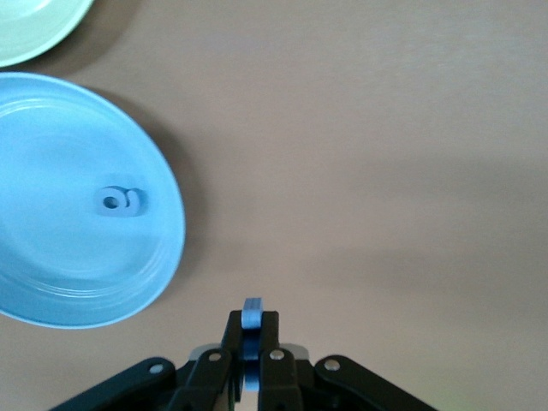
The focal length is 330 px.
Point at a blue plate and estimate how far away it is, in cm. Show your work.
Location: (92, 216)
Opposite edges: (92, 93), (92, 326)
Span in pixels = 326 - 93 = 233 px
True span: about 18.5 cm
Distance from the camera = focal length * true span / span in pixels = 330 * 18.5 / 233 = 26.2 cm
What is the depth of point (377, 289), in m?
0.305
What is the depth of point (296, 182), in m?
0.274
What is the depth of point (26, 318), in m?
0.271
